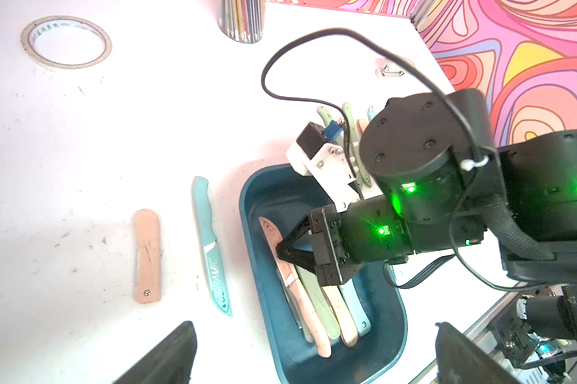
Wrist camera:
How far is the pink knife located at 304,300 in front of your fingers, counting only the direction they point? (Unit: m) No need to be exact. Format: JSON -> {"result_m": 0.14}
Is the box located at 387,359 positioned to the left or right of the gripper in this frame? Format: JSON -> {"result": "right"}
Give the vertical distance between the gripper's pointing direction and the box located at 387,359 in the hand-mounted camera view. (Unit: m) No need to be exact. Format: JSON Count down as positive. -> {"down_m": 0.18}
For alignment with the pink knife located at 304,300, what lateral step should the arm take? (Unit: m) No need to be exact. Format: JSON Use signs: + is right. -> {"right_m": -0.01}
